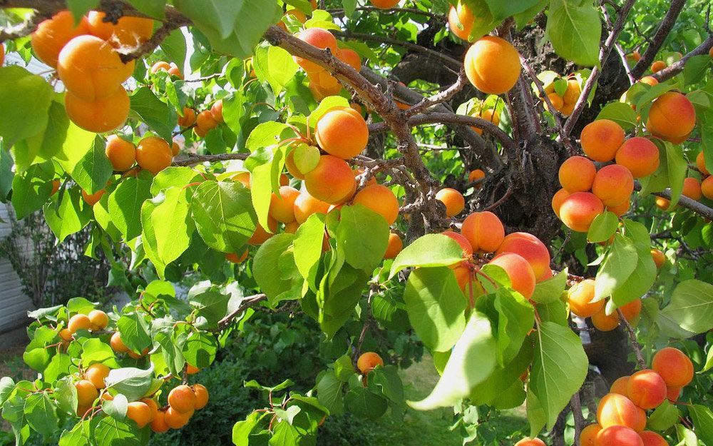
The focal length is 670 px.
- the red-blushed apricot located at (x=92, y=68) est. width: 2 inches
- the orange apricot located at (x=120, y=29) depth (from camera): 18 inches
